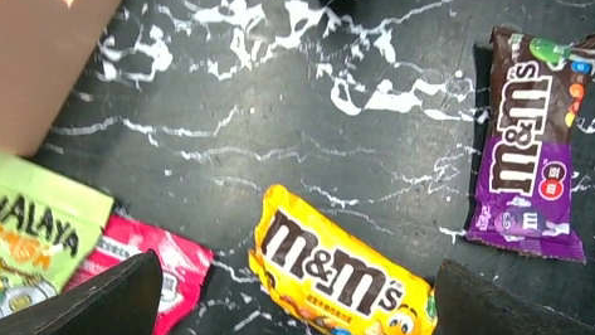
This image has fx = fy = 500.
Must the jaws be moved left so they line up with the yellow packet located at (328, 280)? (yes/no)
no
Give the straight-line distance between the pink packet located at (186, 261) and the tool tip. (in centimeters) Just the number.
13.0
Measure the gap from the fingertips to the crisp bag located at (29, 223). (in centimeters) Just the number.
18.5
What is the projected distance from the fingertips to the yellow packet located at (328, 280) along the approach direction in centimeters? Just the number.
5.6
